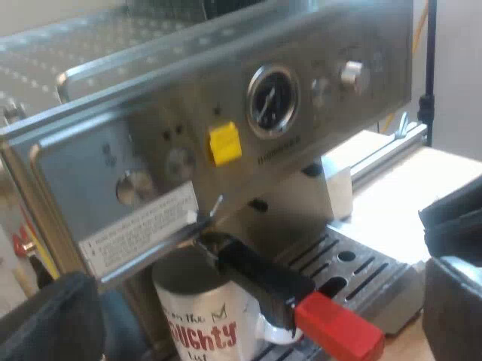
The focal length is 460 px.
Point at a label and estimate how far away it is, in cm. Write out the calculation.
Location: (114, 246)
Edges: (86, 262), (196, 200)
Size in pixels = √((196 − 86)² + (262 − 200)²) = 126 px
True size ≈ 6.8 cm
Depth = focal length × true size ÷ size in pixels = 460 × 6.8 ÷ 126 = 24.8 cm
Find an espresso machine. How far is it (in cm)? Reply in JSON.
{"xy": [163, 123], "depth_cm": 23.6}
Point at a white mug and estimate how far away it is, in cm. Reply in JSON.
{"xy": [216, 321], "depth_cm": 35.4}
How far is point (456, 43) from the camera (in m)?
1.024
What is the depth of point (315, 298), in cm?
25.9
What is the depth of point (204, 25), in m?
0.261
